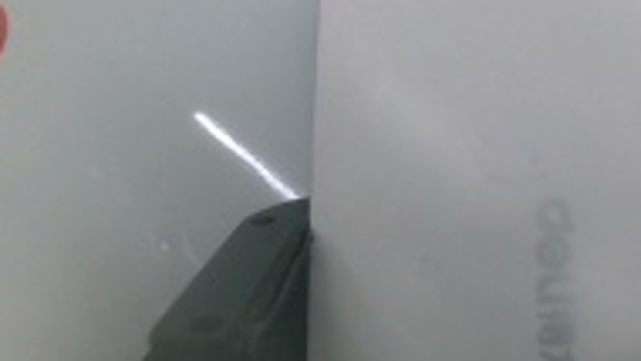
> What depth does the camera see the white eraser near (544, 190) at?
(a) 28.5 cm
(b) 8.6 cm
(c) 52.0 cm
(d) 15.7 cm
b
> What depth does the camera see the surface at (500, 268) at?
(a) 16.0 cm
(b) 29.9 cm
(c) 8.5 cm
c
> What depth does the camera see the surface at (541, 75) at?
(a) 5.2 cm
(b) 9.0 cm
b
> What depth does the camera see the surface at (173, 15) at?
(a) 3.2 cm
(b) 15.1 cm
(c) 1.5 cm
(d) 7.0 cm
b
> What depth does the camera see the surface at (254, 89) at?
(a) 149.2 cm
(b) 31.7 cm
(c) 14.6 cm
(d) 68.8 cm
c
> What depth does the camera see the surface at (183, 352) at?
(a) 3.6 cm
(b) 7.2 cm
b
